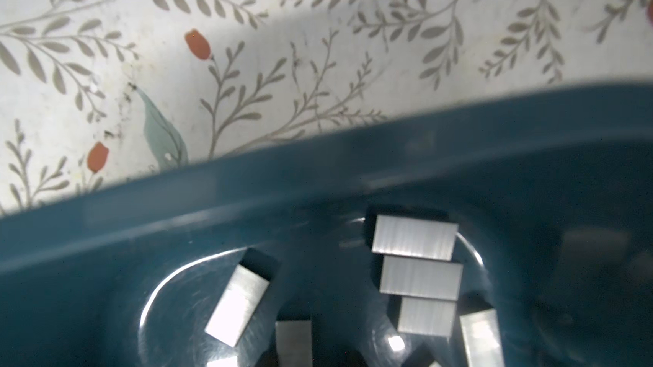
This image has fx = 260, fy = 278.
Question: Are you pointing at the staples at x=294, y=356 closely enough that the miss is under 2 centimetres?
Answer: yes

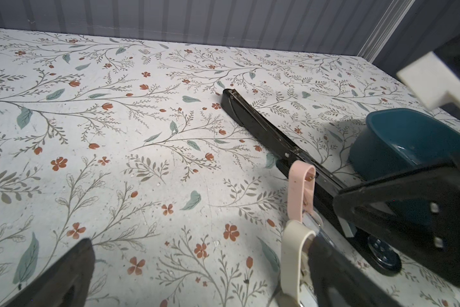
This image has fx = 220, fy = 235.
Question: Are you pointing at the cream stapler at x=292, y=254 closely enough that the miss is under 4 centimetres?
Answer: no

